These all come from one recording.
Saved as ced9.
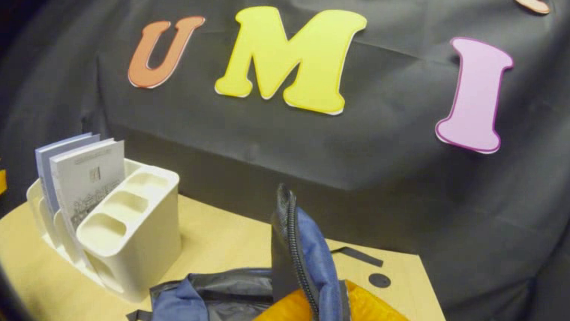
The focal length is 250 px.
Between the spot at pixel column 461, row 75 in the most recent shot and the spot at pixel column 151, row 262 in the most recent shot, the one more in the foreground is the spot at pixel column 151, row 262 in the most recent shot.
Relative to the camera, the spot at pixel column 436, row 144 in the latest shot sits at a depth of forty-six centimetres.
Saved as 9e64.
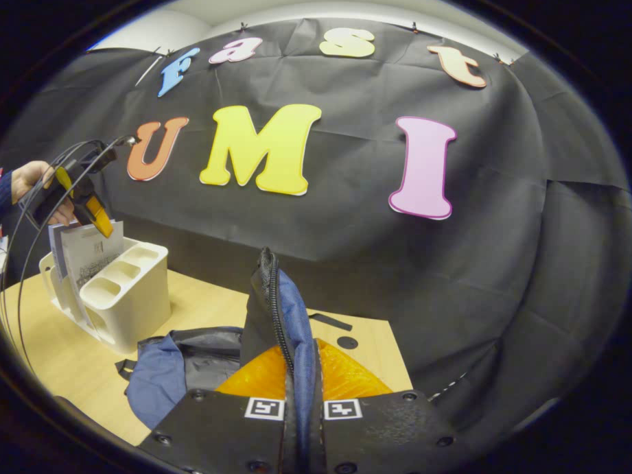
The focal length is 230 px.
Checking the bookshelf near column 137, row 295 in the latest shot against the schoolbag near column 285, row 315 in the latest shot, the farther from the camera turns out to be the bookshelf.
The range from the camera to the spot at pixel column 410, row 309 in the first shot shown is thirty-seven centimetres.
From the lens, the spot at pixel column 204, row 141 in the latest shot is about sixty-two centimetres away.
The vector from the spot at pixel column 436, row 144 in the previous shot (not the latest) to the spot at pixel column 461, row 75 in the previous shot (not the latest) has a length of twenty centimetres.
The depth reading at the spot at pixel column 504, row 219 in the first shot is forty-two centimetres.
